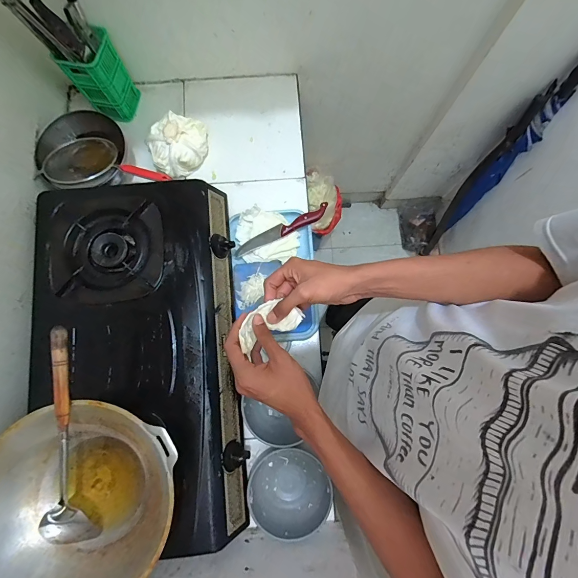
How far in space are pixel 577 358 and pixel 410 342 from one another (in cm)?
19.4

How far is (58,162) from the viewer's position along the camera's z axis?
737 millimetres

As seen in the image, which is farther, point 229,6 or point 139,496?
point 229,6

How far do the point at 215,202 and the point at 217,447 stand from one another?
0.503 metres

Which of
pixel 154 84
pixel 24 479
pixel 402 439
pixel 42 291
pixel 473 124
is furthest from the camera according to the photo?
pixel 473 124

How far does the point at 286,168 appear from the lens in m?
0.810

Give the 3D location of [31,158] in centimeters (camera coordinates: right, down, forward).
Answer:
(-57.1, -29.0, 70.5)

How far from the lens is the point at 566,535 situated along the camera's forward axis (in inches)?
6.75

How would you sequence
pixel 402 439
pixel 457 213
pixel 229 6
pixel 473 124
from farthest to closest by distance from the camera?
pixel 457 213 → pixel 473 124 → pixel 229 6 → pixel 402 439

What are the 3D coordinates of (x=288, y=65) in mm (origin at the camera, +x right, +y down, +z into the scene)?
(-2, -591, 839)

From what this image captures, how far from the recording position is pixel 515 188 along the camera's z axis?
1.077 metres

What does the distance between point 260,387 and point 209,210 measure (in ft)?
1.448

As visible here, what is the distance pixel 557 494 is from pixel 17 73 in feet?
3.486

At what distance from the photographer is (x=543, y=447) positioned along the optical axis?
20.0cm

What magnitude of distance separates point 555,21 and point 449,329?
32.92 inches

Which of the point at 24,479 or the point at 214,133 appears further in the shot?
the point at 214,133

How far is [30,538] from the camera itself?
0.491 metres

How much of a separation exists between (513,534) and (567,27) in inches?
40.59

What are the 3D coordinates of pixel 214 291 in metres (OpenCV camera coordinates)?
(-0.154, 0.006, 0.654)

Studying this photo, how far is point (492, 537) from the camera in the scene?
0.204m

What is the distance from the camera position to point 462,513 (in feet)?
0.752

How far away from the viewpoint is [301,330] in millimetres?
718
